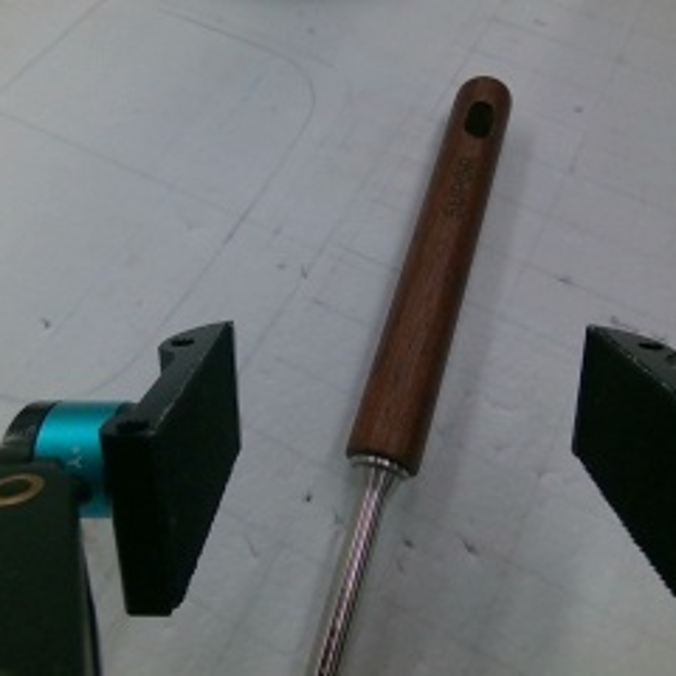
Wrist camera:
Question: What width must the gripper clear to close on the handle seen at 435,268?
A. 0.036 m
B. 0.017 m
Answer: B. 0.017 m

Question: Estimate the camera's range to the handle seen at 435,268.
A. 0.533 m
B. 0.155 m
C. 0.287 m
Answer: B. 0.155 m

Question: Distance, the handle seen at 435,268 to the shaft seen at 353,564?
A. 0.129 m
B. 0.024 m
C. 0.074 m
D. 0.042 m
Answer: C. 0.074 m

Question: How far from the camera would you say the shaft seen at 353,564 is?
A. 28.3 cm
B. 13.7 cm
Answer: B. 13.7 cm

